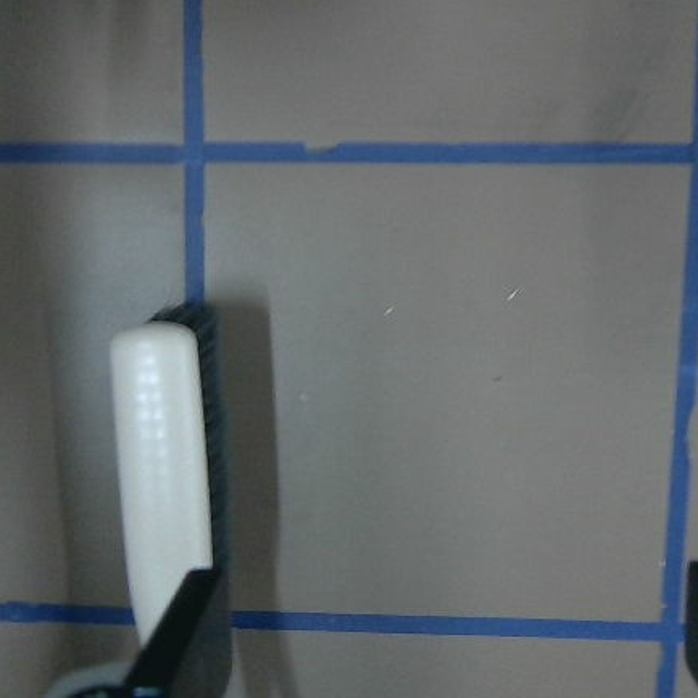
Left of the end effector or right of it, where's the white brush handle @ (155, 360)?
left

What's the remaining forward stroke to the white brush handle @ (155, 360)? (Unit: metres) Leave out the unit.
0.16

